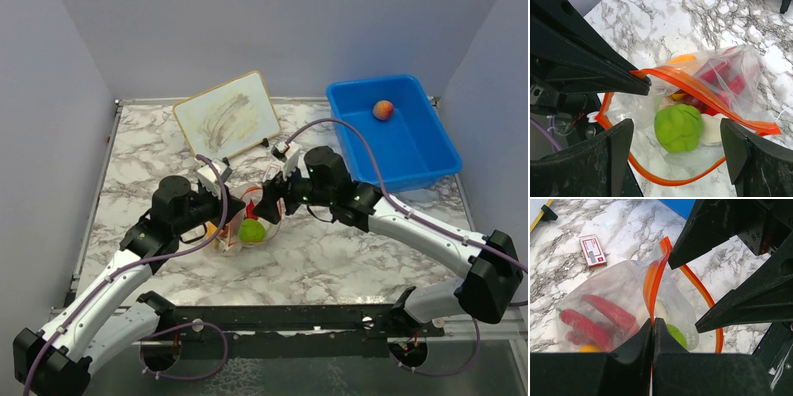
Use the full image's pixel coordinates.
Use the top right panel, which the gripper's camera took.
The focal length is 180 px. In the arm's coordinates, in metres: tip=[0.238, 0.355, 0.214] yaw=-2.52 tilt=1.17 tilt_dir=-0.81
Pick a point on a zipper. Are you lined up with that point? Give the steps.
Zipper: at (694, 82)
Where the gripper would land if lowered vertically: (704, 131)
Error right in the picture ≈ 0.018 m (measured parallel to the ground, though from here the point appears left of the landing spot)
Error up in the picture ≈ 0.030 m
Picture right, in the arm's axes = (cos(yaw), sin(yaw)) = (cos(-2.52), sin(-2.52)) = (-0.813, -0.582)
Picture up, in the arm's axes = (-sin(yaw), cos(yaw)) = (0.582, -0.813)
Move = error right * picture right + error up * picture up = 0.018 * (-0.813, -0.582) + 0.030 * (0.582, -0.813) = (0.003, -0.035) m
Goal = tip + move = (0.238, 0.355) + (0.003, -0.035) = (0.241, 0.320) m
Length of the move = sqrt(0.003^2 + (-0.035)^2) = 0.035 m
Lined up (within 0.02 m)? 0.035 >= 0.02, so no
